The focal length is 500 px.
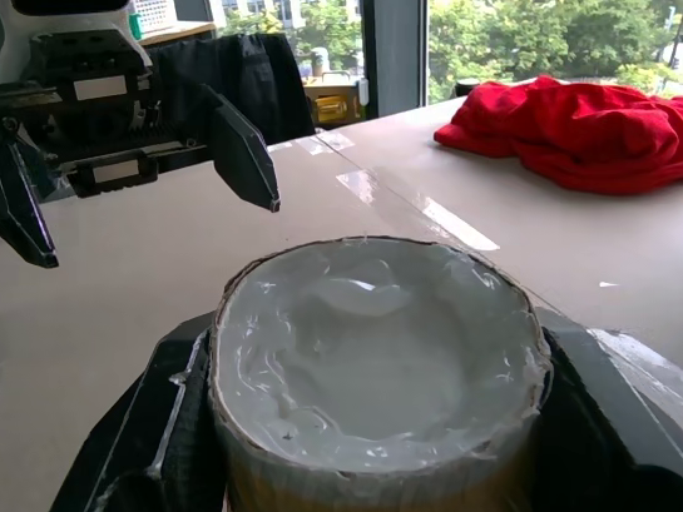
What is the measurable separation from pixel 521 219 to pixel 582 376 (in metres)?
0.39

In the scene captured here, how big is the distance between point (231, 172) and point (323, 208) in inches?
11.26

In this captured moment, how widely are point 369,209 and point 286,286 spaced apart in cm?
38.6

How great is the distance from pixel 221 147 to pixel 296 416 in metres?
0.15

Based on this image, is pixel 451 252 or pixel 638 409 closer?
pixel 638 409

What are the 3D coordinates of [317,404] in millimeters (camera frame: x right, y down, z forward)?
(-3, 21, 69)

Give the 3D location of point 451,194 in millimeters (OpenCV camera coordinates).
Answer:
(104, -58, 481)

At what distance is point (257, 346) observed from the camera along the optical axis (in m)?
0.07

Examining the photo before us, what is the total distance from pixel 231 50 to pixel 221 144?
35.14 inches

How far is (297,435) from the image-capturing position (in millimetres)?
64

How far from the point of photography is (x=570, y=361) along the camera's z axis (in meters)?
0.07

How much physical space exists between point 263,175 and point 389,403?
12.0 centimetres

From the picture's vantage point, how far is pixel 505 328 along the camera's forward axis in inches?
2.94

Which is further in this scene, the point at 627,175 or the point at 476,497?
the point at 627,175

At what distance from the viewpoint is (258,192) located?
178 mm

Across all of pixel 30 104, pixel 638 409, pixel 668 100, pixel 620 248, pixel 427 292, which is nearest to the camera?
pixel 638 409

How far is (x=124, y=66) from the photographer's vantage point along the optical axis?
0.19m

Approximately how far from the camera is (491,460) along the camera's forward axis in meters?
0.06

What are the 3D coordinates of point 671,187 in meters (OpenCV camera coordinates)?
(0.292, -0.061, 0.455)

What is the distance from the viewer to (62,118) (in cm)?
18.4

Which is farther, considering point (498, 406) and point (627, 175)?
point (627, 175)

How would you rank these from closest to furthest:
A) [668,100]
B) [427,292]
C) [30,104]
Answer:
[427,292], [30,104], [668,100]

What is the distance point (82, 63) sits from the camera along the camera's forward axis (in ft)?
0.61
